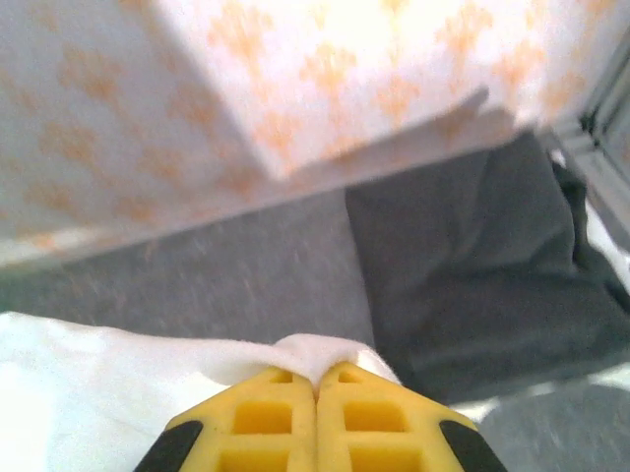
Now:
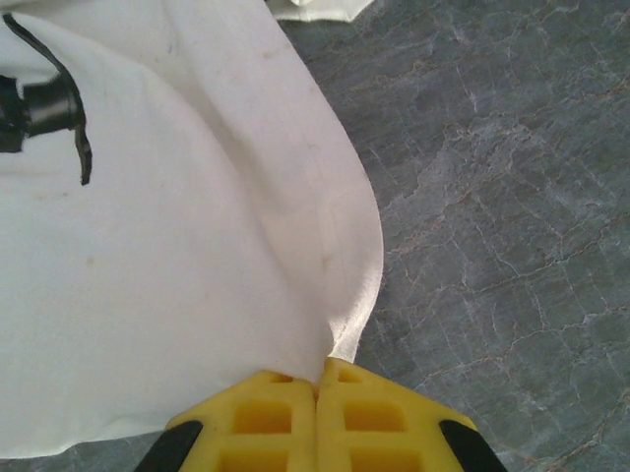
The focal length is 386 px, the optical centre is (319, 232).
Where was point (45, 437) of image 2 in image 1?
out of view
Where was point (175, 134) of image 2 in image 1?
out of view
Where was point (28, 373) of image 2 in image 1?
out of view
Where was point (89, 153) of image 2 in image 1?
out of view
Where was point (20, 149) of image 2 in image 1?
out of view
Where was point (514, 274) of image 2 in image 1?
out of view
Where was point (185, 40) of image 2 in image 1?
hidden
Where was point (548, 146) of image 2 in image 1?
out of view
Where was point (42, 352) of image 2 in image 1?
out of view
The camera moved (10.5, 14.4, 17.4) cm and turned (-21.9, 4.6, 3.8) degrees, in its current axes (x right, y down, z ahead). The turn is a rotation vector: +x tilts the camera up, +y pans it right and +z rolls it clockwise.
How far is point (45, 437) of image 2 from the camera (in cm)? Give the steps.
In image 1: out of view, so can't triangulate
Estimated depth ≈ 20.9 cm
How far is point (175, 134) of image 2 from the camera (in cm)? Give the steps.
In image 1: out of view, so can't triangulate
Estimated depth ≈ 19.8 cm
